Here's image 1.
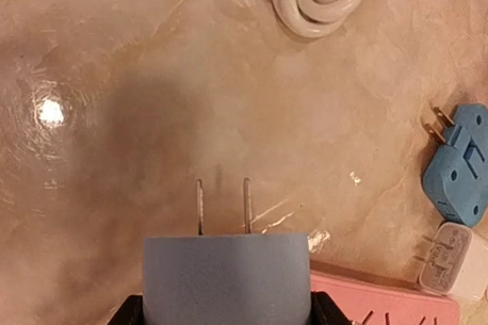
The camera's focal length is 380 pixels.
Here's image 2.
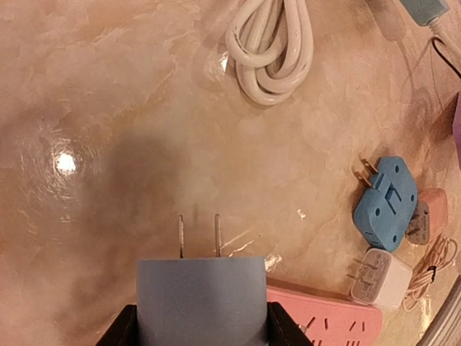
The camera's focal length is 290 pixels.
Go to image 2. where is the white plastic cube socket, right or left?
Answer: right
